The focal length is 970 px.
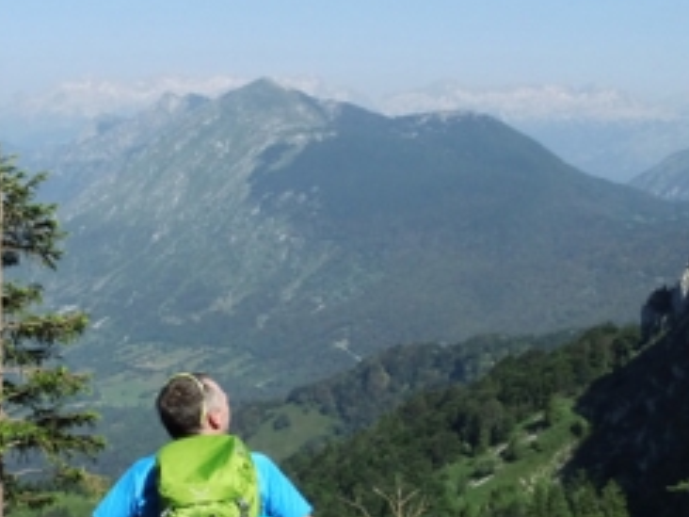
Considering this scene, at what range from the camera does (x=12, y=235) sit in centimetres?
1944

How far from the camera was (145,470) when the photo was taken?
4.66 meters

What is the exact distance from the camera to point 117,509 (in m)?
4.59

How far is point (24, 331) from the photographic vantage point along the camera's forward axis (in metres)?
18.6

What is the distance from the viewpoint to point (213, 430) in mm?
4651

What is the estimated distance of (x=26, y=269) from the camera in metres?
22.6

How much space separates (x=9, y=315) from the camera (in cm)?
1877

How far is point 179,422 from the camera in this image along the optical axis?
179 inches

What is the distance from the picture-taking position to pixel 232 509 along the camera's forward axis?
14.3ft
